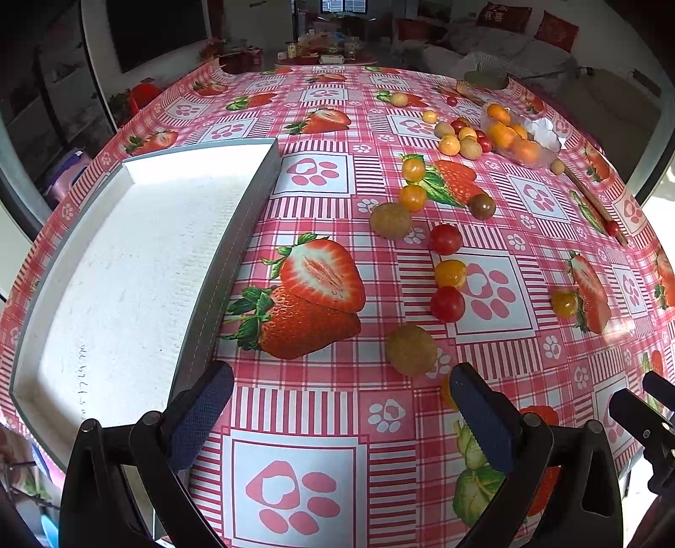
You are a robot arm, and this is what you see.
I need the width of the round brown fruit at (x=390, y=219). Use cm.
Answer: 2.8 centimetres.
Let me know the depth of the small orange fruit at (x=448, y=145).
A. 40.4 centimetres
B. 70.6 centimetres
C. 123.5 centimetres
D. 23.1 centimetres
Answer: D
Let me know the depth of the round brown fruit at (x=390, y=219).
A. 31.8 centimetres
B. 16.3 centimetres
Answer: B
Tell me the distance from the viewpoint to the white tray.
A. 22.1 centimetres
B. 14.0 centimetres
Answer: B
